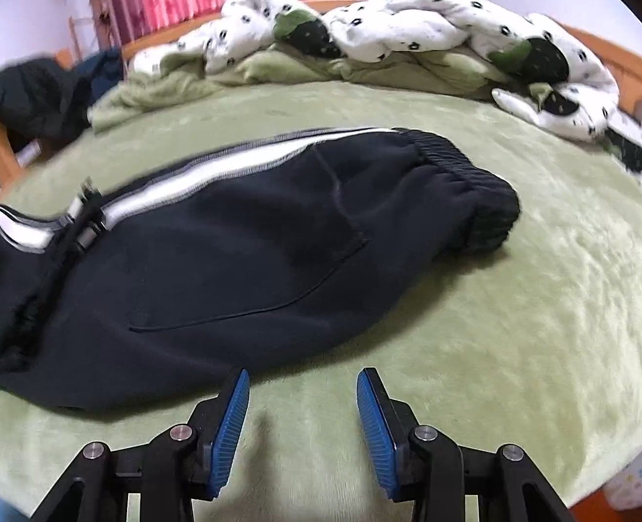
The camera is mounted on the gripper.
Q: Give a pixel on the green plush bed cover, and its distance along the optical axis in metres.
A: (543, 279), 0.19 metres
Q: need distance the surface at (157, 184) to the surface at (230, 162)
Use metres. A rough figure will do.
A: ~0.09 metres
